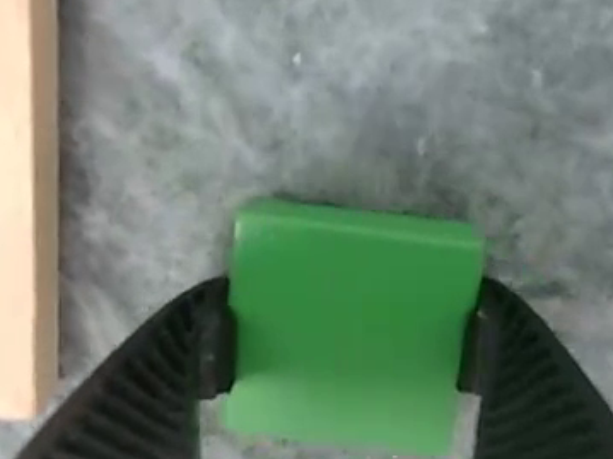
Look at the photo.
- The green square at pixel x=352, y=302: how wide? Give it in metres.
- 0.031 m
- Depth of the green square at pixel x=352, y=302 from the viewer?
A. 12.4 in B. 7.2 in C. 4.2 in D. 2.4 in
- C
